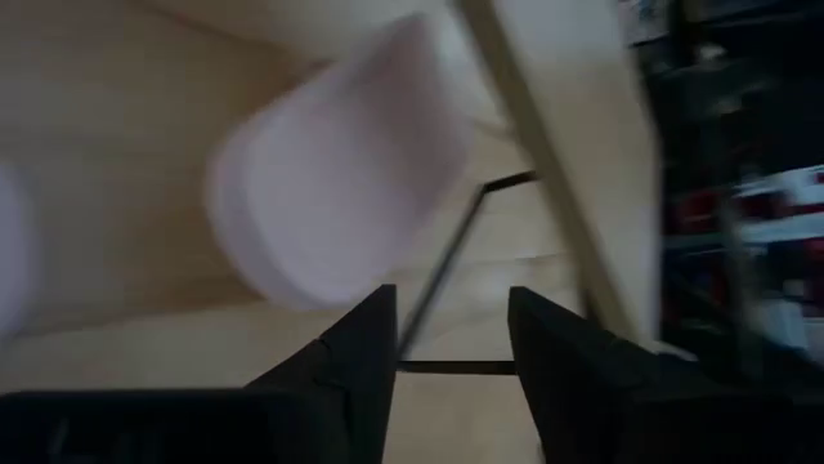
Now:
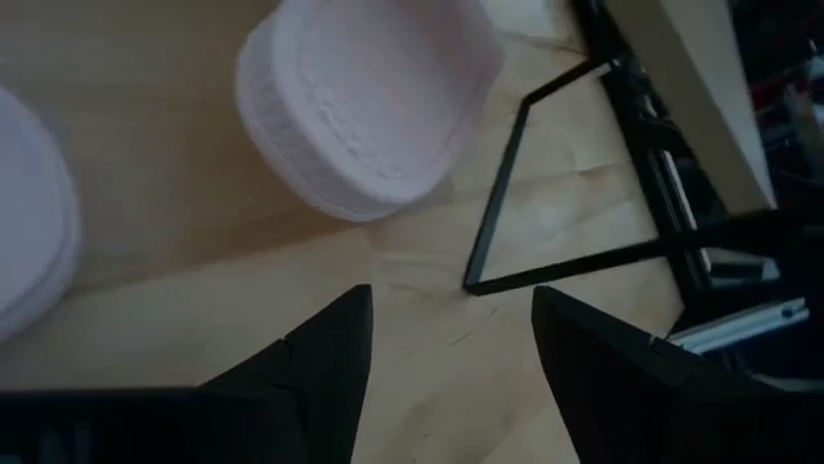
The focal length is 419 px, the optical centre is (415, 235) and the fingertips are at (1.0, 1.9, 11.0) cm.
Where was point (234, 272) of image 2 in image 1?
[172, 323]
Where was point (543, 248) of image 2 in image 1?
[474, 330]
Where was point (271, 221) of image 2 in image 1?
[216, 278]
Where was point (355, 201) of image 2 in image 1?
[292, 296]
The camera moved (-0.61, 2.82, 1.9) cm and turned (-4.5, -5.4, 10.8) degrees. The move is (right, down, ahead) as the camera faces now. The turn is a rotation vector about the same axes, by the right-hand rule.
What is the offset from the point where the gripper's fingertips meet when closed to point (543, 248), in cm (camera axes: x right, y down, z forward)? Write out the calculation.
In image 1: (474, 330)
Lens distortion: small
Without the rotation = (474, 330) rotated by (4.5, 5.4, -10.8) degrees = (528, 281)
Parallax in y = 281 - 248 = 33 px
Pixels from centre = 281 - 235 = 46 px
Depth = (focal length * move down - pixels from centre * move ahead) / parallax = (419 * 2.82 - 46 * 1.9) / 33 = (1181.58 - 87.4) / 33 = 1094.18 / 33 = 33.2 cm
Right of the camera = (x - centre x) * depth / focal length = (543 - 415) * 33.2 / 419 = 10.1 cm
Down from the camera = (y - centre y) * depth / focal length = (248 - 235) * 33.2 / 419 = 1.0 cm
Offset = (right, down, depth) - fingertips = (10.1, 1.0, 33.2) - (1.0, 1.9, 11.0) = (9.1, -0.9, 22.2) cm
Between the fingers? no
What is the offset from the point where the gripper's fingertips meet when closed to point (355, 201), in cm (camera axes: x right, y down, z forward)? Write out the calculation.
In image 1: (292, 296)
Lens distortion: small
Without the rotation = (292, 296) rotated by (4.5, 5.4, -10.8) degrees = (345, 280)
Parallax in y = 280 - 201 = 79 px
Pixels from centre = 280 - 235 = 45 px
Depth = (focal length * move down - pixels from centre * move ahead) / parallax = (419 * 2.82 - 45 * 1.9) / 79 = (1181.58 - 85.5) / 79 = 1096.08 / 79 = 13.9 cm
Right of the camera = (x - centre x) * depth / focal length = (355 - 415) * 13.9 / 419 = -2.0 cm
Down from the camera = (y - centre y) * depth / focal length = (201 - 235) * 13.9 / 419 = -1.1 cm
Offset = (right, down, depth) - fingertips = (-2.0, -1.1, 13.9) - (1.0, 1.9, 11.0) = (-3.0, -3.0, 2.9) cm
Between the fingers? no
